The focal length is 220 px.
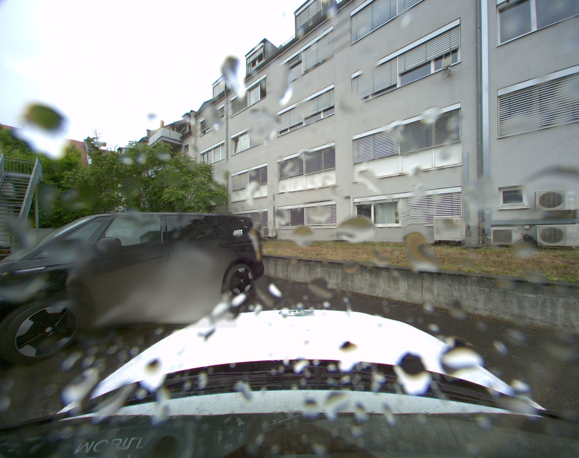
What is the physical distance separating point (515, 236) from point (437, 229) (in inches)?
80.2

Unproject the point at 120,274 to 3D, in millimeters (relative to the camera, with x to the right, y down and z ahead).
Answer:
(-2630, 710, 3298)

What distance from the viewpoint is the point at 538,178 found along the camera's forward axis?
676cm

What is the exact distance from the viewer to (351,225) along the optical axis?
10781 mm

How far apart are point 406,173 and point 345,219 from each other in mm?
3407

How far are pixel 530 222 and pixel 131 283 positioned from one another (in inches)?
418

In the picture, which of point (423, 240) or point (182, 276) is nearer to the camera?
point (182, 276)

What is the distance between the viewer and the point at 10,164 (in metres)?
13.2

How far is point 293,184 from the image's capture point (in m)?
13.5

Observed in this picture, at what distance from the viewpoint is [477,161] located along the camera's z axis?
7.69 meters

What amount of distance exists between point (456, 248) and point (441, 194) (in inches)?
97.7

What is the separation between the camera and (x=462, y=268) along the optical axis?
13.1ft

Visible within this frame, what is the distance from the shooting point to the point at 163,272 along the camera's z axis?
3.65 meters

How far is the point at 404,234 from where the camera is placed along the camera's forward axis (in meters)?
9.28

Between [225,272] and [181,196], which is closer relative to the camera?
[225,272]

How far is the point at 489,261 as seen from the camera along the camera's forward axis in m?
4.54

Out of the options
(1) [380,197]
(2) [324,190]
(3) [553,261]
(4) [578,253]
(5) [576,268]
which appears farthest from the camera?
(2) [324,190]

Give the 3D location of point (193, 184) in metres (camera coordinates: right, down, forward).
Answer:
(-6.69, -2.88, 14.51)

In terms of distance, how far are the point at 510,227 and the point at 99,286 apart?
422 inches

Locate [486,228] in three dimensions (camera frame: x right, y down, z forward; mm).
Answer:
(6676, 29, 7488)

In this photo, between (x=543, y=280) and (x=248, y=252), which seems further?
(x=248, y=252)

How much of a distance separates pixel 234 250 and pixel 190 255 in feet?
3.21

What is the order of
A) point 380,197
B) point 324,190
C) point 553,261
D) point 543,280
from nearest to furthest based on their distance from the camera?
point 543,280, point 553,261, point 380,197, point 324,190
